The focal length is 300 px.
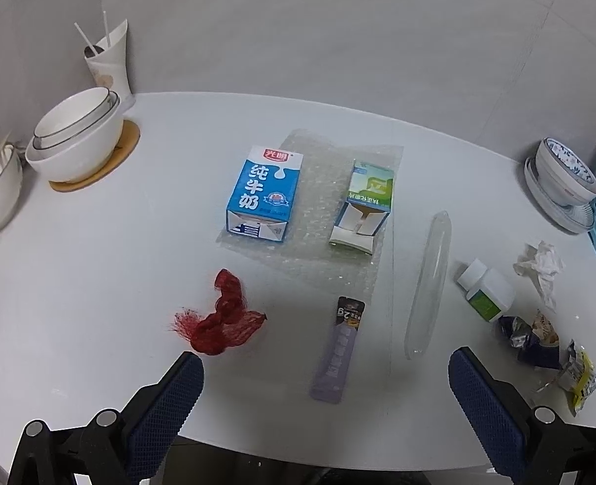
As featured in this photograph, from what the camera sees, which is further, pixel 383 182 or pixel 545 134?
pixel 545 134

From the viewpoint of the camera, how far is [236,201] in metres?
0.30

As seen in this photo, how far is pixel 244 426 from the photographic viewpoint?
0.740 feet

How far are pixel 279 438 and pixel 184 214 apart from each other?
272 millimetres

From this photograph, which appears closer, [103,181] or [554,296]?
[554,296]

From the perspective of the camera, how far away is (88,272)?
30.1 cm

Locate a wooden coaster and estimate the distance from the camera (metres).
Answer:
(128,145), 0.434 metres

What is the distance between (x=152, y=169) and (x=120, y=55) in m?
0.29

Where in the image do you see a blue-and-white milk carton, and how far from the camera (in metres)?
(264, 195), 0.313 metres

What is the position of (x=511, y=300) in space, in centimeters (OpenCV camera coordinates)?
(23.2, 5.9, 26.8)

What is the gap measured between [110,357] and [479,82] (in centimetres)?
66.2

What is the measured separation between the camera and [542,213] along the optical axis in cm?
42.2

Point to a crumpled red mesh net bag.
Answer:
(220, 316)

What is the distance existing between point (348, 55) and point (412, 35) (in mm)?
114

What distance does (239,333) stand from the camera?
26.5 centimetres

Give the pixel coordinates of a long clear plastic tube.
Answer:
(429, 283)

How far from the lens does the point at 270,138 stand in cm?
45.4

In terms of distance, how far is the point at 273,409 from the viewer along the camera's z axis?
23.6 cm

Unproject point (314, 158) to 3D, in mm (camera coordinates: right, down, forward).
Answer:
(22, -122, 429)

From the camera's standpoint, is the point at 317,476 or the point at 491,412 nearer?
the point at 491,412

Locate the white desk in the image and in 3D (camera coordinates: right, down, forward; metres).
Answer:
[82, 269], at (-0.266, 0.025, 0.303)

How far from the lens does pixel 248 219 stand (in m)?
0.31
